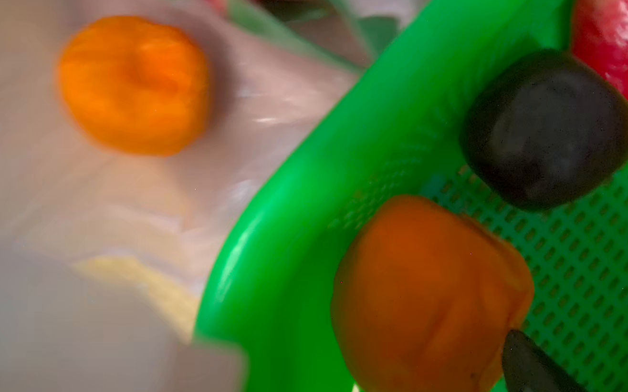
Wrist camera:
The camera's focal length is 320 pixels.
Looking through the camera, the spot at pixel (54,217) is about 19.6 centimeters away.
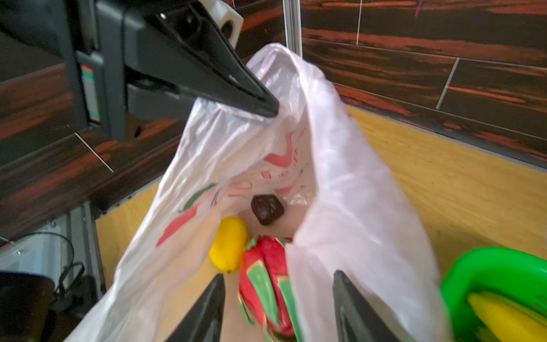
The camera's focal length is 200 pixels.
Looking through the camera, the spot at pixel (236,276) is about 31.4 centimeters away.
